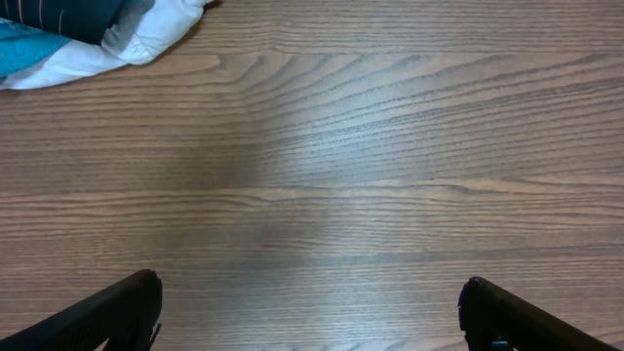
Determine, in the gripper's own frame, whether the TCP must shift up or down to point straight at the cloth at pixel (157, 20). For pointing at the cloth at pixel (157, 20), the required vertical shift in gripper coordinates is up.
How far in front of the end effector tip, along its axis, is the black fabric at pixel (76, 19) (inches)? Approx. 6 inches.
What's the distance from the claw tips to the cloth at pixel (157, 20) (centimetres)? Something like 25 centimetres.
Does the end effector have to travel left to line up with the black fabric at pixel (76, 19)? Yep
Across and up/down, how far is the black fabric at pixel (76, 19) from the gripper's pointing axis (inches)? Move 6 inches to the left and 3 inches up.
